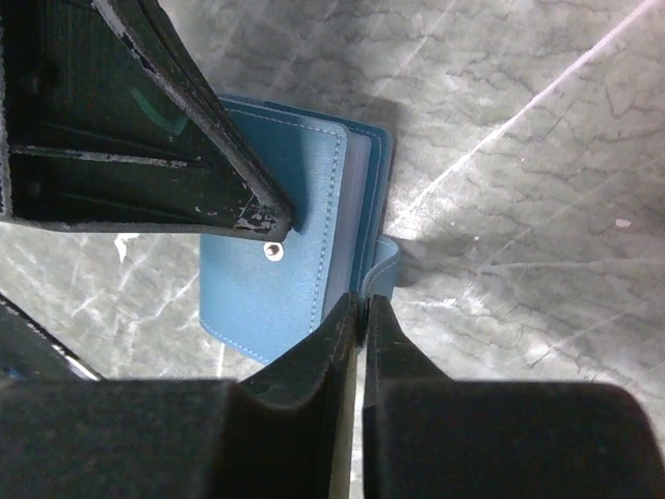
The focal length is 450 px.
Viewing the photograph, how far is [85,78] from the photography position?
12.7 cm

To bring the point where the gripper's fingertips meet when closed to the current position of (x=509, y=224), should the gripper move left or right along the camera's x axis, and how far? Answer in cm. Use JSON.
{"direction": "right", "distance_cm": 5.2}

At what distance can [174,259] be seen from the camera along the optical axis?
252mm

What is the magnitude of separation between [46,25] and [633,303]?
0.188m

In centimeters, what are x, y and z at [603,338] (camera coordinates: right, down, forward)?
(9.6, 3.1, 14.9)

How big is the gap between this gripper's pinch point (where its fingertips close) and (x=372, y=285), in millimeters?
10

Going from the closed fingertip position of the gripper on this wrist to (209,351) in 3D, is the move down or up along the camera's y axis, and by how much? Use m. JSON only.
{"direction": "down", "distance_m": 0.039}

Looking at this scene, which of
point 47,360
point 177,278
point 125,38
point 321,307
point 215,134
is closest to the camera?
point 125,38

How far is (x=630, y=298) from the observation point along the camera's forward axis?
14.1cm

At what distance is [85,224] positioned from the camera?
143mm

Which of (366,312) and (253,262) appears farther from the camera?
(253,262)

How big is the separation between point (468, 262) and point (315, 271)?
0.058 meters

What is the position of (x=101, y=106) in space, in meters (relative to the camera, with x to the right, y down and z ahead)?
(-0.064, -0.040, 0.132)

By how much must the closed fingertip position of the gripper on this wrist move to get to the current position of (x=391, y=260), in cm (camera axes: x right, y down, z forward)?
(1.2, -1.4, 2.2)

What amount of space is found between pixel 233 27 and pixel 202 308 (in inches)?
4.79

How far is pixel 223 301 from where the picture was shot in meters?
0.202

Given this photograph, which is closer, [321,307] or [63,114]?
[63,114]

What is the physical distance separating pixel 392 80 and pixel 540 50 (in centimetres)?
5.1

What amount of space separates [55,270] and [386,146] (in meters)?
0.258

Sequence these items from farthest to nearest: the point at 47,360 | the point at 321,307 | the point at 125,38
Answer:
1. the point at 47,360
2. the point at 321,307
3. the point at 125,38

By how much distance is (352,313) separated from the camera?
12.3cm

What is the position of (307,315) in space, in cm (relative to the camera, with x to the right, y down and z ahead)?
(-0.9, 2.6, 17.8)

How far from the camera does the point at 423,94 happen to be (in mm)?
157

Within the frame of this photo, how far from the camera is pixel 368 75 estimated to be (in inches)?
6.50

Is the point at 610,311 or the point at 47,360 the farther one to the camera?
the point at 47,360

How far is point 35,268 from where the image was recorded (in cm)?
32.8

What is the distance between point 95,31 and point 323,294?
10.5 centimetres
